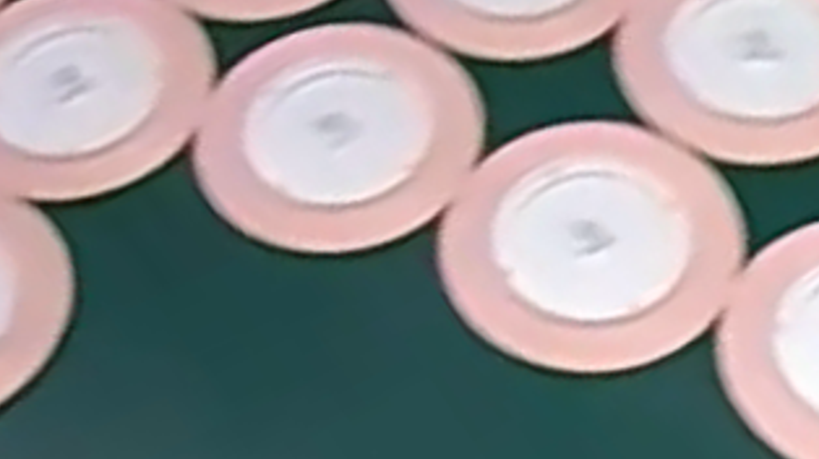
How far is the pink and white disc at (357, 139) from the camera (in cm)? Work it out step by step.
Endpoints: (193, 142), (484, 142)
True span ≈ 10.7 cm
Span in the image = 484 - 193 = 291 px
Focal length ≈ 1830 px
Depth = focal length × true span / span in the image = 1830 × 10.7 / 291 = 67.3 cm
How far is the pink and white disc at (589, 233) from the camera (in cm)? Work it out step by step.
Endpoints: (435, 247), (746, 247)
True span ≈ 10.9 cm
Span in the image = 746 - 435 = 311 px
Depth = focal length × true span / span in the image = 1830 × 10.9 / 311 = 64.1 cm
